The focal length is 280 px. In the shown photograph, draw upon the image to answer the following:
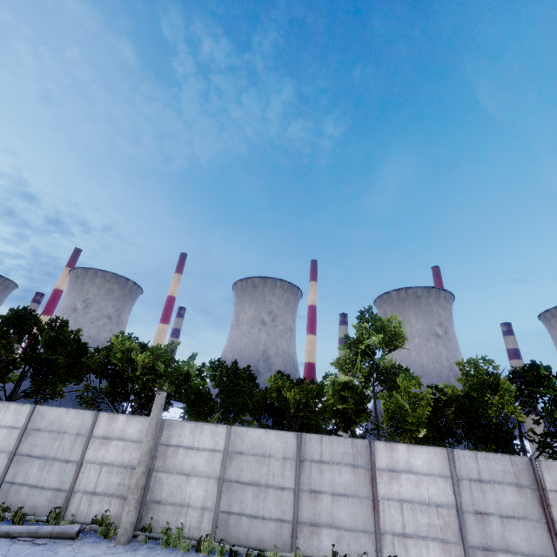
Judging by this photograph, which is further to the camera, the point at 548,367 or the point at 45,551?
the point at 548,367

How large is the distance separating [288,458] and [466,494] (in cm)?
650

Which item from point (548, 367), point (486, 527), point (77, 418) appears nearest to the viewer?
point (486, 527)

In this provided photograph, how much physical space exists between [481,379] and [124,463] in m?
19.5

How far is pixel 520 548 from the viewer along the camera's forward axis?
9.35 m

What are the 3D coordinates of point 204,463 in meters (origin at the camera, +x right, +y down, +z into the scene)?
(-2.91, 7.33, 11.03)

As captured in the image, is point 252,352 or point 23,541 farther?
point 252,352

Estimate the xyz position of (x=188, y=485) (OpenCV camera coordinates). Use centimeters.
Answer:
(-347, 797, 1074)

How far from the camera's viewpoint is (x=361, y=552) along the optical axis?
958cm

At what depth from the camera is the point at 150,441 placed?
34.6 ft

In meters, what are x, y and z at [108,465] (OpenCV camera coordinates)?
(-6.86, 7.53, 11.23)

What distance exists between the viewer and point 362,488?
1044 centimetres

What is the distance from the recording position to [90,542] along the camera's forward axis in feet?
30.1

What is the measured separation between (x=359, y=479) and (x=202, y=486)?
6.02 meters

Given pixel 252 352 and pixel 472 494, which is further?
pixel 252 352

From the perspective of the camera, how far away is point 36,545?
28.5ft

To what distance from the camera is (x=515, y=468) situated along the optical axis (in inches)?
407

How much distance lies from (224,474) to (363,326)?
32.3ft

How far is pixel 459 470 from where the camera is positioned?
410 inches

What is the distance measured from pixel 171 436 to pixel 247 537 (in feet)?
15.1

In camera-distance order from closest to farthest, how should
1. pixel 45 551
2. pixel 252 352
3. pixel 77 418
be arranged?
pixel 45 551
pixel 77 418
pixel 252 352

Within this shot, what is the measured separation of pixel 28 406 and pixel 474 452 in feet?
61.5

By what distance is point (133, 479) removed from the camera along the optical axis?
9984 mm
